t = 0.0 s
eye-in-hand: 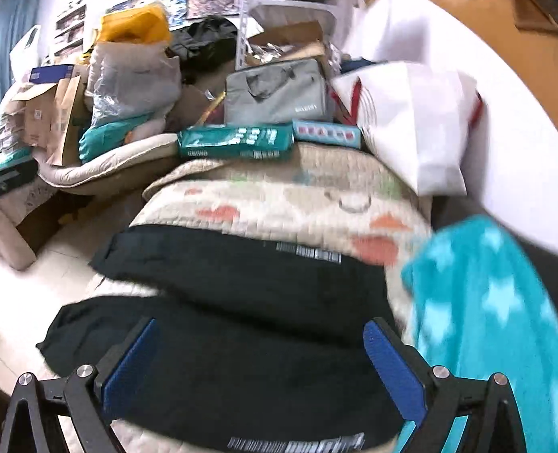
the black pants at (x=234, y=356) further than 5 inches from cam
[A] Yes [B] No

A

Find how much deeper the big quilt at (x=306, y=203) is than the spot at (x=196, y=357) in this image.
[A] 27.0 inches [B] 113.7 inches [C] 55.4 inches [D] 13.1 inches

D

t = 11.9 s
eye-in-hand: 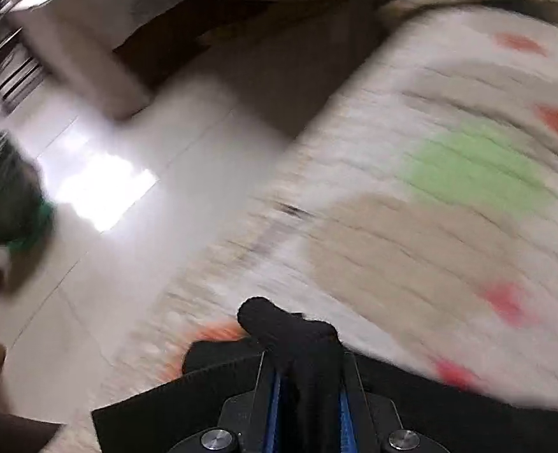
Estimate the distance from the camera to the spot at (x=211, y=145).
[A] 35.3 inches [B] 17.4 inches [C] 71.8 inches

A

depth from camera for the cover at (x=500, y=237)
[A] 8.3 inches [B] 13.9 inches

A

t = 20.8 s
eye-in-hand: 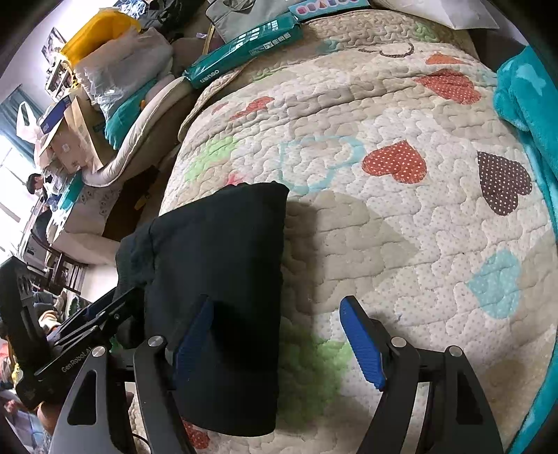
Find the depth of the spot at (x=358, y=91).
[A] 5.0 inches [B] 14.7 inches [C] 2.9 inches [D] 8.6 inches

D

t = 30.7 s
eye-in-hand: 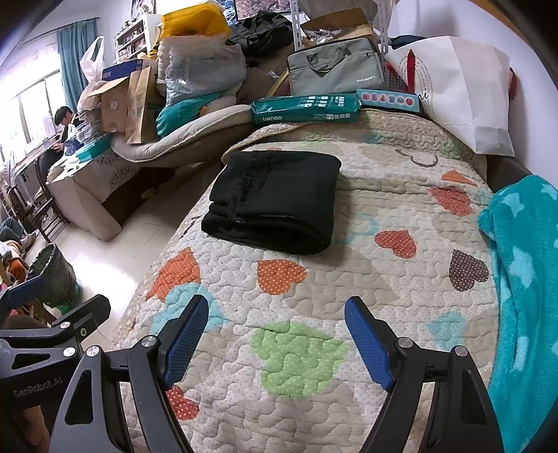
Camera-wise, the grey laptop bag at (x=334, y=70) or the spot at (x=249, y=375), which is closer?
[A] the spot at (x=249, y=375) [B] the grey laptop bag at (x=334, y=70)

A

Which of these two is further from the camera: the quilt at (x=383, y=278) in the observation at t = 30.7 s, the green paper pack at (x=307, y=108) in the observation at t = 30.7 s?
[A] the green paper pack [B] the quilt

A

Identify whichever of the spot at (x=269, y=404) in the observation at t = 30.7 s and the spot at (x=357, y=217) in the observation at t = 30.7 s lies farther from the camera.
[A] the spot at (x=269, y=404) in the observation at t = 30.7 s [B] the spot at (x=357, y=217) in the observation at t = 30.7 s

B

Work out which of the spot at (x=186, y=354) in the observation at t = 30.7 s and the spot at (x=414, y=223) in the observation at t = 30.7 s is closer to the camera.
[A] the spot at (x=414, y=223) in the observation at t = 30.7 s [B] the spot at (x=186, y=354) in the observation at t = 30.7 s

B

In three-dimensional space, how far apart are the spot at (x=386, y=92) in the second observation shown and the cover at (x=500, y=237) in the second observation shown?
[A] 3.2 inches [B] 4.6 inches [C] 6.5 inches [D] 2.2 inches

C

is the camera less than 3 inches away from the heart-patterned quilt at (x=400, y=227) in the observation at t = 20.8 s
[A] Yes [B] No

B

